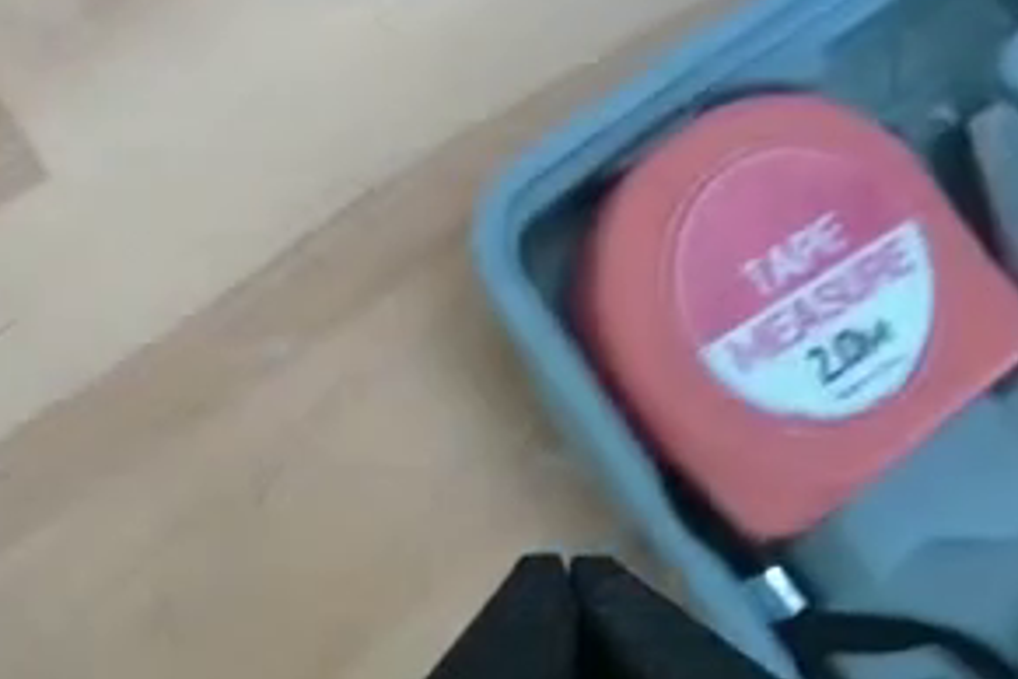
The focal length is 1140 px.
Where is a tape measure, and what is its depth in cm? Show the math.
Location: (799, 309)
Edges: (662, 144), (903, 453)
Apparent size = sqrt((903 - 662)^2 + (453 - 144)^2) = 392 px
Real size ≈ 5.9 cm
Depth = focal length * real size / apparent size = 1140 * 5.9 / 392 = 17.2 cm
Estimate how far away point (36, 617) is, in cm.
16.9
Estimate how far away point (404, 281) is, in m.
0.183
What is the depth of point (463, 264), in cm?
18.5
